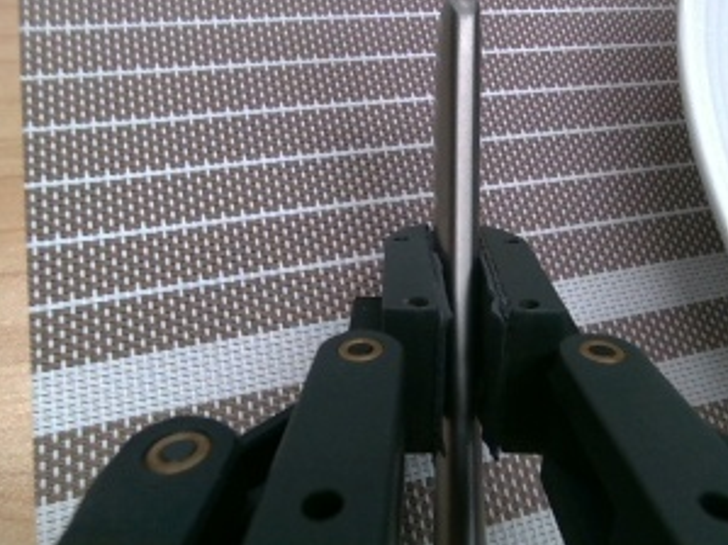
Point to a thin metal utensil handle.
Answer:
(458, 144)

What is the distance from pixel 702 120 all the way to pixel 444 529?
0.083m

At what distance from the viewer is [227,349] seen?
0.104m

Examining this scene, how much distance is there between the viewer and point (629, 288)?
0.383 feet

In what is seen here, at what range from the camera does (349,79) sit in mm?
126

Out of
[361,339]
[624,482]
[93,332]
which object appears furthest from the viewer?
[93,332]

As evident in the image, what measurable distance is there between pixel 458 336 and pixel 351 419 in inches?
1.25

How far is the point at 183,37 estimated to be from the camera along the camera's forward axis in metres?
0.125

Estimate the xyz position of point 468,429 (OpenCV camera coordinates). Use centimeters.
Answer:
(1.7, 2.6, 8.6)

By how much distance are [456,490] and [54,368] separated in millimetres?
75

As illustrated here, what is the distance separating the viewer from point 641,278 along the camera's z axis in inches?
4.64

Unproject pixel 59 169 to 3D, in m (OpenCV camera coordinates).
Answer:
(-0.061, -0.021, 0.113)

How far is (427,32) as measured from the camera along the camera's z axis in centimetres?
13.3

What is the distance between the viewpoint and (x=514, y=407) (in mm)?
79

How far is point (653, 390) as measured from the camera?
63 mm

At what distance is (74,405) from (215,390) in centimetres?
2.4

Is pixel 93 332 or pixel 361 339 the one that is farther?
pixel 93 332

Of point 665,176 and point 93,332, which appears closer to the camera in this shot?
point 93,332
